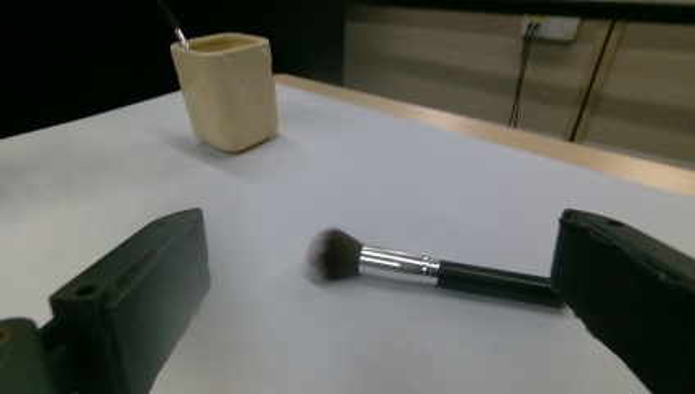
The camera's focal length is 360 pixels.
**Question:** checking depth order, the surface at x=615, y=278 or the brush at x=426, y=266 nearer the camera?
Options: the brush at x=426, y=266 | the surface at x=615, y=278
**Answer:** the surface at x=615, y=278

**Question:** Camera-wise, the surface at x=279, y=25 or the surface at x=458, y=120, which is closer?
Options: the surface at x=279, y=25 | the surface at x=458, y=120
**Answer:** the surface at x=458, y=120

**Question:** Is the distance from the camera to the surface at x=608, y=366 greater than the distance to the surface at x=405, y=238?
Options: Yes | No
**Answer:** No

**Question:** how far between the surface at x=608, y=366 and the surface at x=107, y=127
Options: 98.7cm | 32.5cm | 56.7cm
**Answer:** 56.7cm

